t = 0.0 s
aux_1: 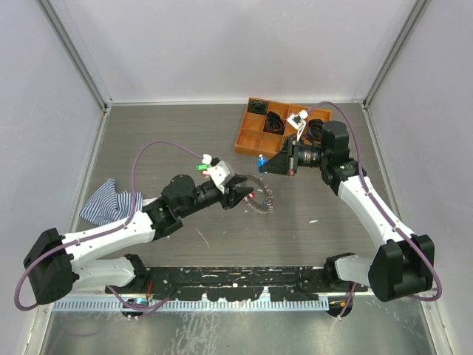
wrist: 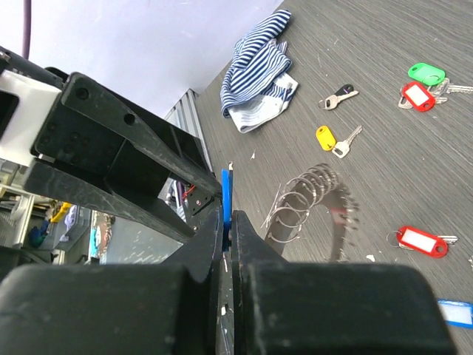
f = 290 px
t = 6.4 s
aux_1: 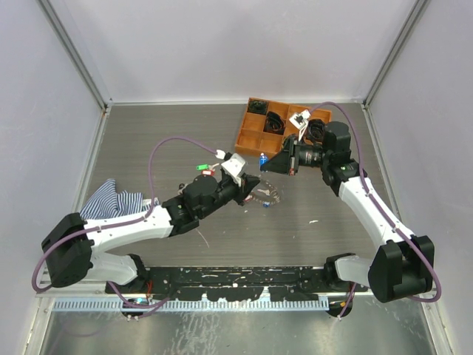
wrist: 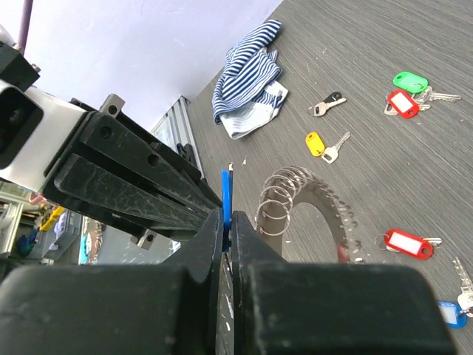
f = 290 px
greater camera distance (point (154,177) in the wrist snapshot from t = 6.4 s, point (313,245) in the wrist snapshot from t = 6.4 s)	point (313,245) in the wrist snapshot from t = 6.4 s
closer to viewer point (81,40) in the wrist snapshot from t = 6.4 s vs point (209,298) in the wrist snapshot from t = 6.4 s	point (209,298) in the wrist snapshot from t = 6.4 s
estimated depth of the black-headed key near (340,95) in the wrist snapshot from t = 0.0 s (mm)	452
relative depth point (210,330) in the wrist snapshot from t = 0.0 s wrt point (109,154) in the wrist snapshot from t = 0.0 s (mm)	-144
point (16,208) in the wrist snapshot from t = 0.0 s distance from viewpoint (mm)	3655
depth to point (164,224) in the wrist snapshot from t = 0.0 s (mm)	194
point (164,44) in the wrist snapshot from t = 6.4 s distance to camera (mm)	738
